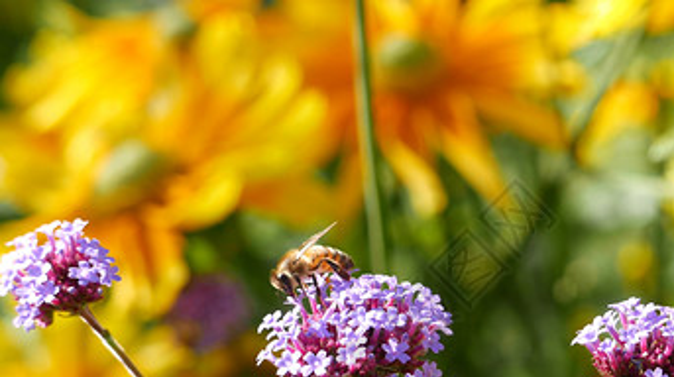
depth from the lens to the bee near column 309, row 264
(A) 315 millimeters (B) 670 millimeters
A
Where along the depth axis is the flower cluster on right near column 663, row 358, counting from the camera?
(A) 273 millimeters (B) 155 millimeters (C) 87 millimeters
A
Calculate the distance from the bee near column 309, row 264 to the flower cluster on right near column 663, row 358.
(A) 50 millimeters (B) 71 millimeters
B
